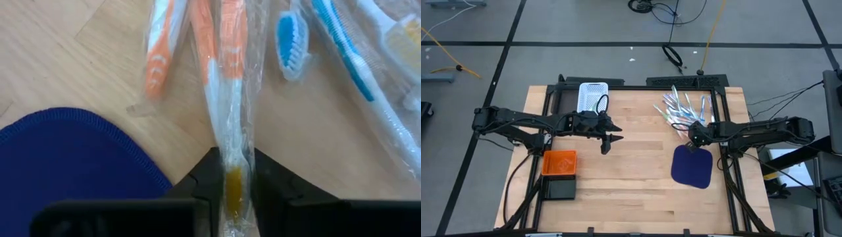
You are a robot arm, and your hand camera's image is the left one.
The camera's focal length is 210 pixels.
For the jaws to point directly at the wrapped orange toothbrush @ <228, 102>, the camera frame direction is up.
